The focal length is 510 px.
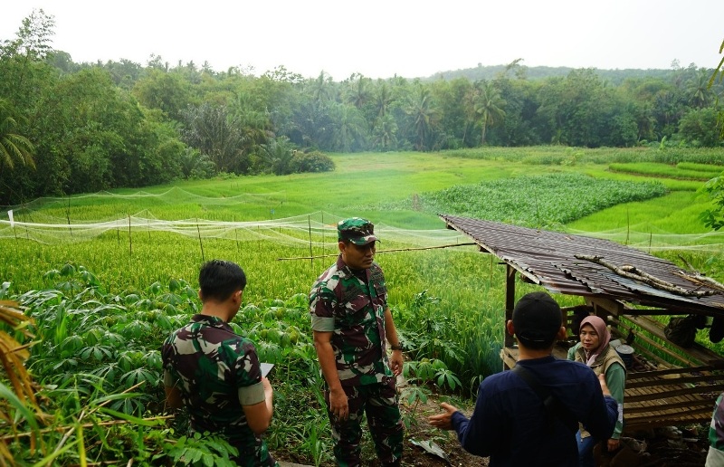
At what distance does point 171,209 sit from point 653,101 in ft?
44.8

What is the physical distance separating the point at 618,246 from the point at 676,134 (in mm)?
12088

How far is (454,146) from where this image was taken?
1731 centimetres

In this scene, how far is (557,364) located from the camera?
52.9 inches

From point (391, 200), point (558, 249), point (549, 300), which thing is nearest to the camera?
point (549, 300)

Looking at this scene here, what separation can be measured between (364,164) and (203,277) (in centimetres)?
1498

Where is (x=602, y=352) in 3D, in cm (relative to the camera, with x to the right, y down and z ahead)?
(98, 48, 209)

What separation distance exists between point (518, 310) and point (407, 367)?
1.45 m

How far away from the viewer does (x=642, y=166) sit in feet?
45.5

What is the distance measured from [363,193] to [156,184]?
5469 millimetres

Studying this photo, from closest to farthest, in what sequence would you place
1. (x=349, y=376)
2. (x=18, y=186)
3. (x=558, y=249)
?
(x=349, y=376) → (x=558, y=249) → (x=18, y=186)

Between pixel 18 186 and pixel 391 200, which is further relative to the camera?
pixel 391 200

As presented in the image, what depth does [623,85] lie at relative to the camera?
54.0ft

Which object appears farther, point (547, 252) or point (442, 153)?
point (442, 153)

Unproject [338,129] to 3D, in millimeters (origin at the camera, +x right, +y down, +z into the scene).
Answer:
(-815, -3519, 17422)

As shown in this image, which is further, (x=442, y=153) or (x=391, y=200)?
(x=442, y=153)

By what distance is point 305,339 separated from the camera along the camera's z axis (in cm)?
293

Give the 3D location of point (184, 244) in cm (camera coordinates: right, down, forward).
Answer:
(-301, 19, 870)

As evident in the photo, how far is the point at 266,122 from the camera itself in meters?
16.3

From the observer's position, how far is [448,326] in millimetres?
4375

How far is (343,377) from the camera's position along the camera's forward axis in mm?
2035

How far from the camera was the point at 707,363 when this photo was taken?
2.85 meters

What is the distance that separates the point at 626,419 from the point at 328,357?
1758 millimetres
